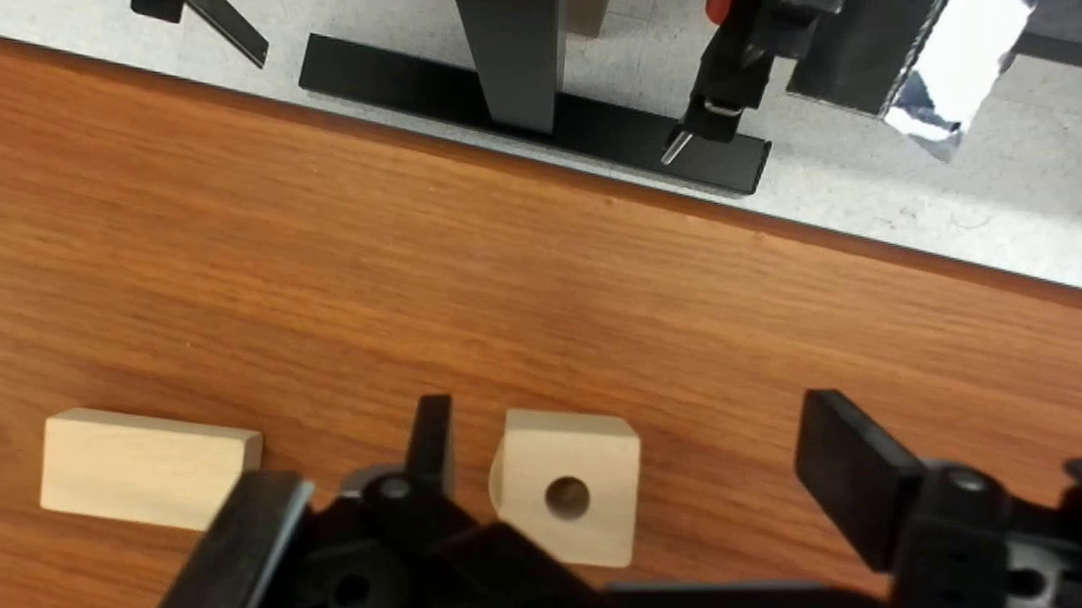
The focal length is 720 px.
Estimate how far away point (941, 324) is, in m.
0.207
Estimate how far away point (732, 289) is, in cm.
21.0
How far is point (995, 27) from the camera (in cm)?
22.9
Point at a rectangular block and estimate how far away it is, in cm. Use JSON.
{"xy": [136, 468], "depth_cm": 21.0}
